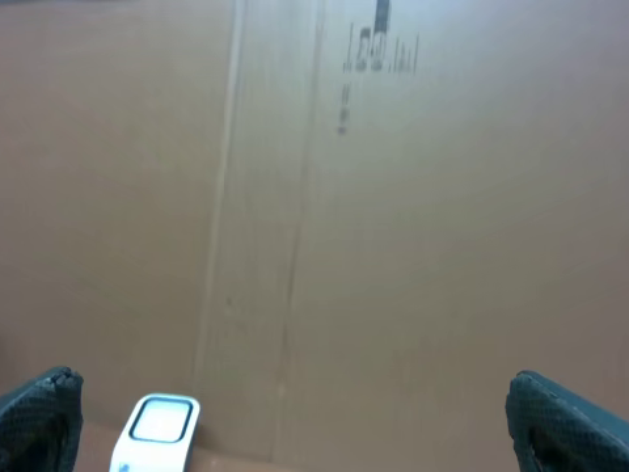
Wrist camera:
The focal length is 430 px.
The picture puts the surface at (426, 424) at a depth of 24 inches.
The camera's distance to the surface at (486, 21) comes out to 24 inches.
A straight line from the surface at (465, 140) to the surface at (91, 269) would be 25 inches long.
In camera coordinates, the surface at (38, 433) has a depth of 3 inches.
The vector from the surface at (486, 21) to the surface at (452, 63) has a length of 3 inches.
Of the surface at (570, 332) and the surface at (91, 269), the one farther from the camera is the surface at (91, 269).
